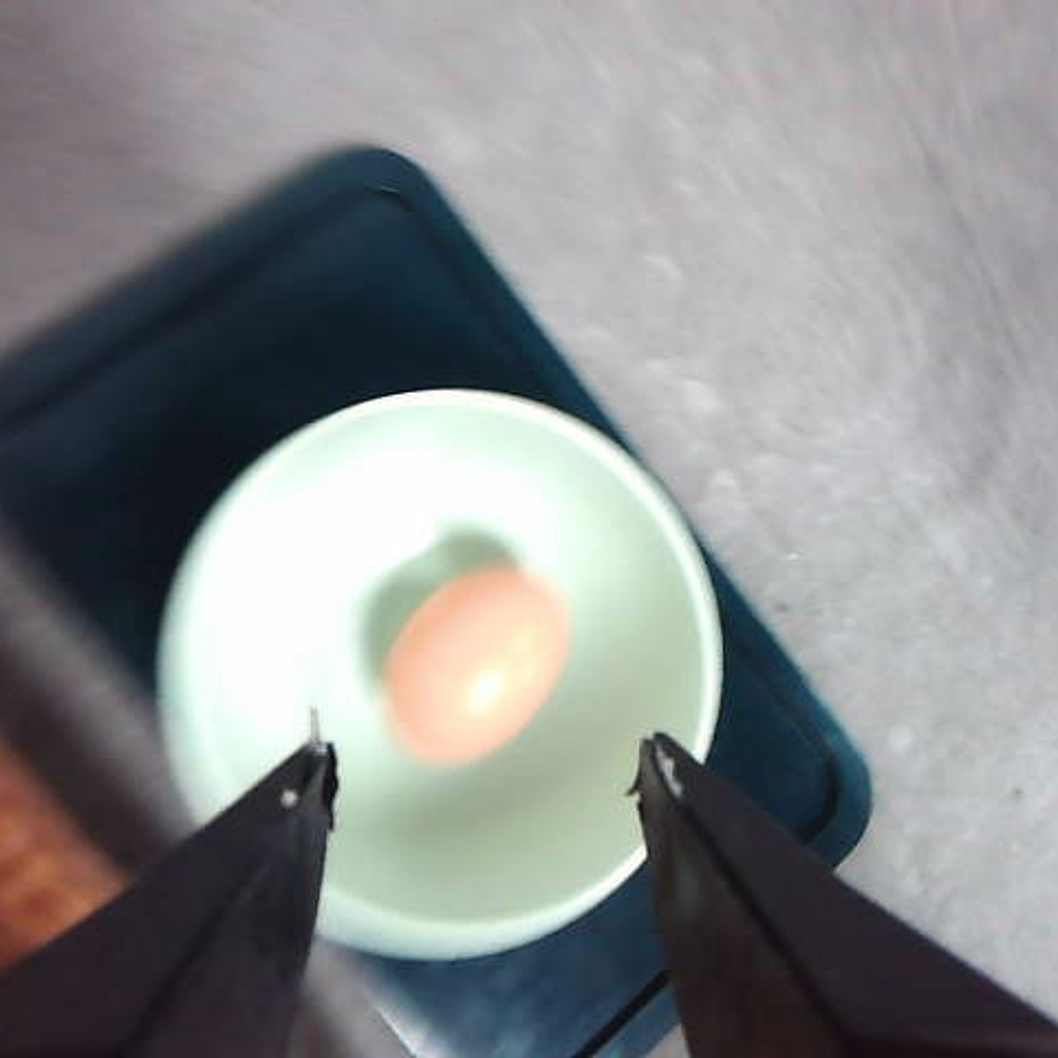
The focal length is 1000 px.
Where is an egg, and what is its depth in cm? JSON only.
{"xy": [477, 660], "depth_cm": 29.9}
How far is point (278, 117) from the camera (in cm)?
31.1
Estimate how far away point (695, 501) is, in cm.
33.2
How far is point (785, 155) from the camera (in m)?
0.35
